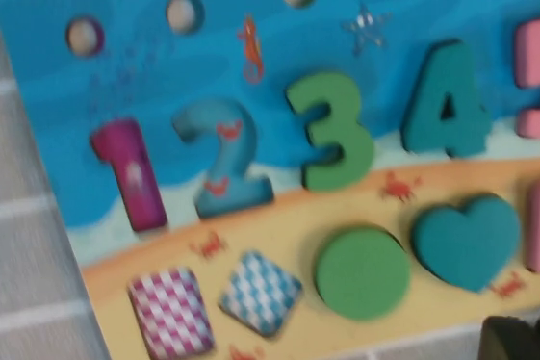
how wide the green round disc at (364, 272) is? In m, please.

0.034 m

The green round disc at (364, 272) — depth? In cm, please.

20.5 cm

